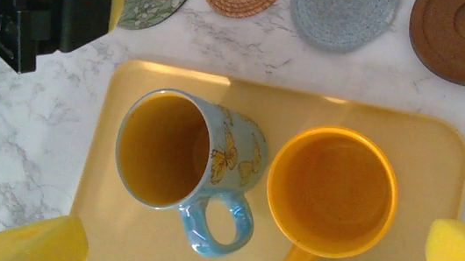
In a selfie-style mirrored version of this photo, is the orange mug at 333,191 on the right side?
no
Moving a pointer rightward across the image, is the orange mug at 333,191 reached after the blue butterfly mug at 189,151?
yes
